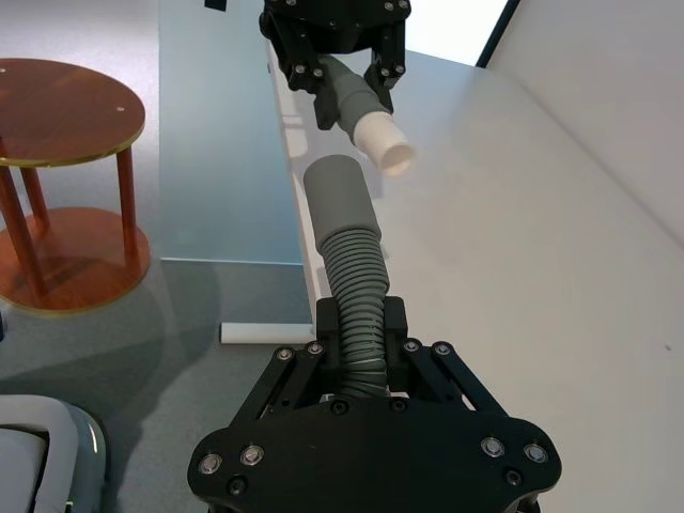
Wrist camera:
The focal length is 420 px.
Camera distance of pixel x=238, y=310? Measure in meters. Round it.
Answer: ~1.21 m
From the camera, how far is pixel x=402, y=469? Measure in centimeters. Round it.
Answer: ~11 cm
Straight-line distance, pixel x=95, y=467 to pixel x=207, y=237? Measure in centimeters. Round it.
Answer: ~64 cm
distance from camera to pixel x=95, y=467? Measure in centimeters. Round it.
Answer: ~79 cm
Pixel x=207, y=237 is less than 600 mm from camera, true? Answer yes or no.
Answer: no
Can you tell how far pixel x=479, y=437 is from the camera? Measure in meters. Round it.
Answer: ~0.11 m
